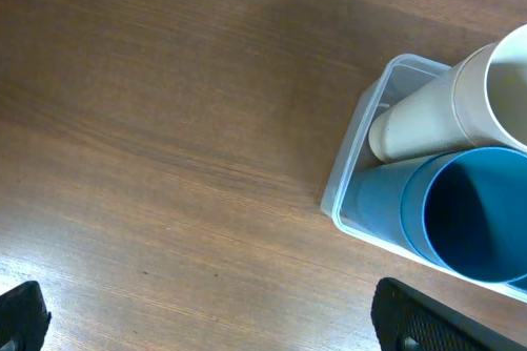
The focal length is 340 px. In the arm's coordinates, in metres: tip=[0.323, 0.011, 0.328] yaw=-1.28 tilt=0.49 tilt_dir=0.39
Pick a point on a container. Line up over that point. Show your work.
Container: pixel (412, 70)
Where the gripper would land: (226, 212)
Error right in the picture: about 0.183 m
Error up in the picture: about 0.148 m
Picture right, in the arm's axes = (cos(yaw), sin(yaw)) = (cos(-1.28), sin(-1.28)) = (0.287, -0.958)
Picture up, in the arm's axes = (-sin(yaw), cos(yaw)) = (0.958, 0.287)
Move = error right * picture right + error up * picture up = 0.183 * (0.287, -0.958) + 0.148 * (0.958, 0.287) = (0.194, -0.133) m
New position = tip + move = (0.323, 0.011) + (0.194, -0.133) = (0.517, -0.122) m
Length of the move = sqrt(0.194^2 + (-0.133)^2) = 0.235 m
Already lined up (within 0.02 m)? 0.235 >= 0.02, so no
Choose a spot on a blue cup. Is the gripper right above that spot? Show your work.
Blue cup: pixel (475, 197)
Where the gripper would land: (226, 212)
Error right in the picture: about 0.210 m
Error up in the picture: about 0.026 m
Picture right, in the arm's axes = (cos(yaw), sin(yaw)) = (cos(-1.28), sin(-1.28)) = (0.287, -0.958)
Picture up, in the arm's axes = (-sin(yaw), cos(yaw)) = (0.958, 0.287)
Move = error right * picture right + error up * picture up = 0.210 * (0.287, -0.958) + 0.026 * (0.958, 0.287) = (0.085, -0.194) m
New position = tip + move = (0.323, 0.011) + (0.085, -0.194) = (0.408, -0.183) m
Length of the move = sqrt(0.085^2 + (-0.194)^2) = 0.212 m
Lined up (within 0.02 m)? 0.212 >= 0.02, so no
